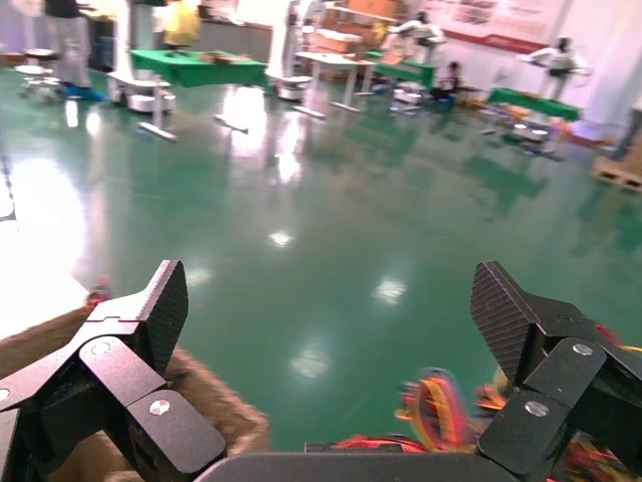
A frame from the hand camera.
> From where this photo was taken, how far away is the surface at (238, 134)?
(A) 12.6 ft
(B) 8.1 ft
A
> From where this photo was taken, how far away is the surface at (473, 230)?
(A) 9.6 ft
(B) 4.8 ft
(C) 6.8 ft
(D) 3.3 ft
A
> From where this photo was taken, how far away is the surface at (514, 40)?
(A) 12.6 ft
(B) 27.4 ft
(C) 18.6 ft
C
> From where this photo was taken, how far away is the surface at (316, 339)?
(A) 9.2 ft
(B) 5.9 ft
(C) 3.8 ft
B
> From where this photo was taken, how far away is the surface at (172, 454)?
(A) 0.2 ft
(B) 0.4 ft
A
